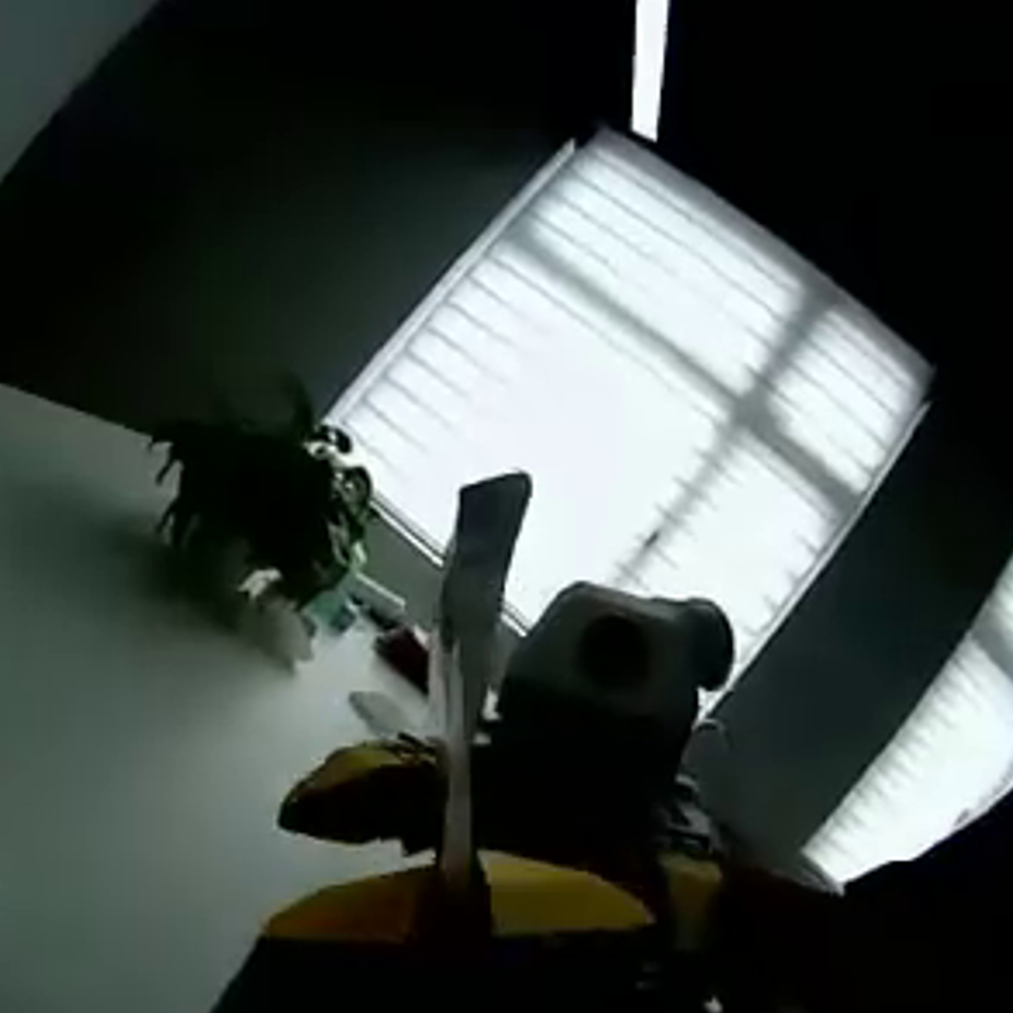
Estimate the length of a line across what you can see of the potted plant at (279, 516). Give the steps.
Actual size ≈ 35.9 cm
Edge pixels: (188, 419), (339, 581)
Size in the image = √((339 - 188)² + (581 - 419)²) = 221 px
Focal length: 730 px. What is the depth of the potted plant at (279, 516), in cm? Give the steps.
Distance = focal length · actual size / size in the image = 730 · 35.9 / 221 = 118.6 cm
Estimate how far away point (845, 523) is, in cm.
239.8
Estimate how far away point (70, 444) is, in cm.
123.9
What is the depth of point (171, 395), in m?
2.812
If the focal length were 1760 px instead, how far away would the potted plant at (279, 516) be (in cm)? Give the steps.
Distance = focal length · actual size / size in the image = 1760 · 35.9 / 221 = 285.9 cm
